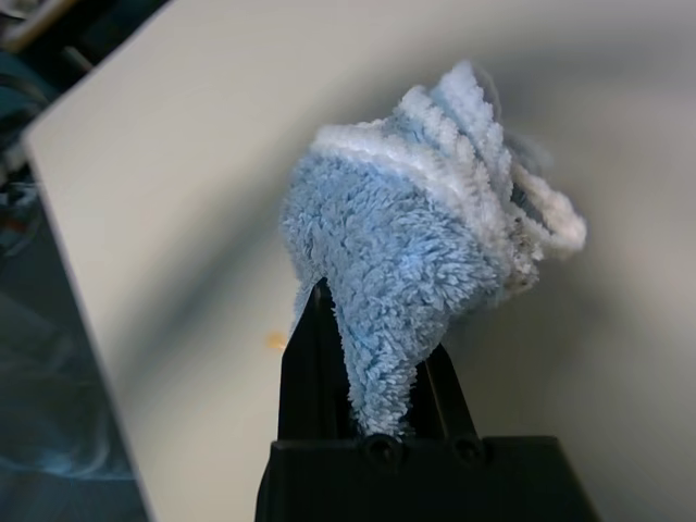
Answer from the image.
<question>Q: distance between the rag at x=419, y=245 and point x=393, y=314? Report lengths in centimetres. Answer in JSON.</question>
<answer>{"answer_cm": 1.6}</answer>
